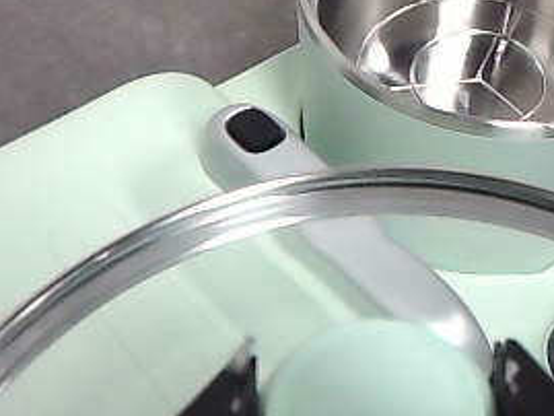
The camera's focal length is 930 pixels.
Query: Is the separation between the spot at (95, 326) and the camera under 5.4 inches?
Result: no
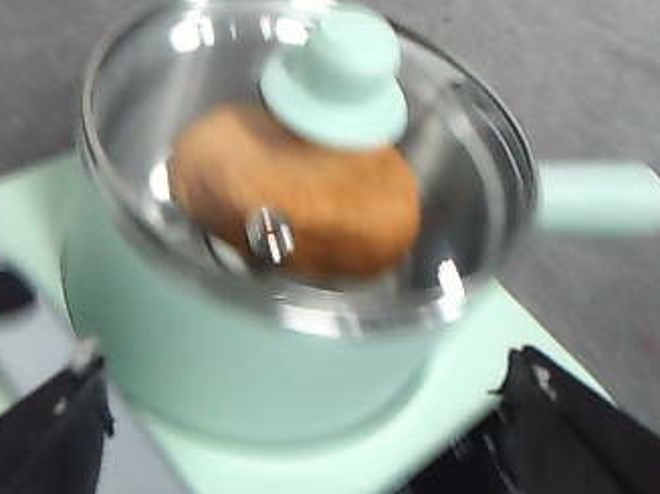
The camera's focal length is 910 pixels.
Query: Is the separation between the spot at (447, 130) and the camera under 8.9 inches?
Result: no
